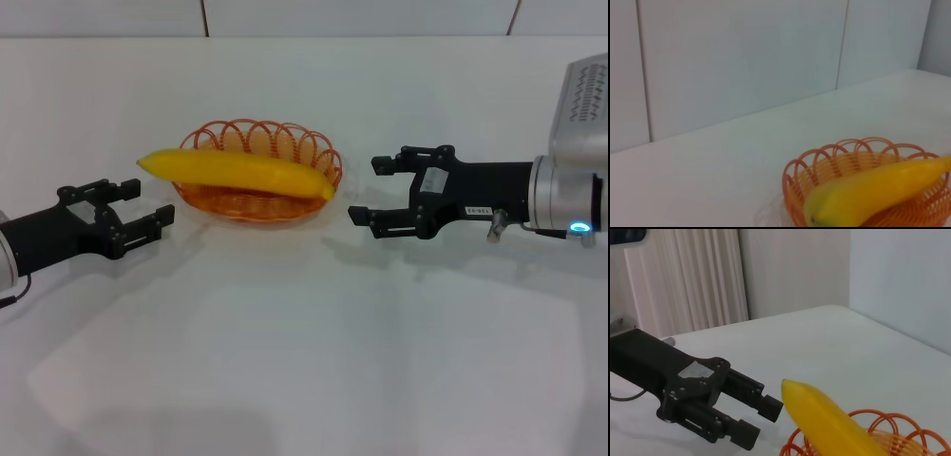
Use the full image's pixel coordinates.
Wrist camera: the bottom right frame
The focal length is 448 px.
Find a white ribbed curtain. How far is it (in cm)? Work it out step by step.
Pixel: (698, 268)
Opposite edges: (627, 271), (740, 257)
Span in the image = √((740 - 627)² + (271 - 257)²) = 114 px
Actual span ≈ 34.3 cm
Distance from the camera = focal length · actual span / span in the image = 448 · 34.3 / 114 = 134.8 cm
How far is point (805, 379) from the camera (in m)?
0.54
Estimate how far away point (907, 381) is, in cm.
52.3
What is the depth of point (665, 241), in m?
1.35
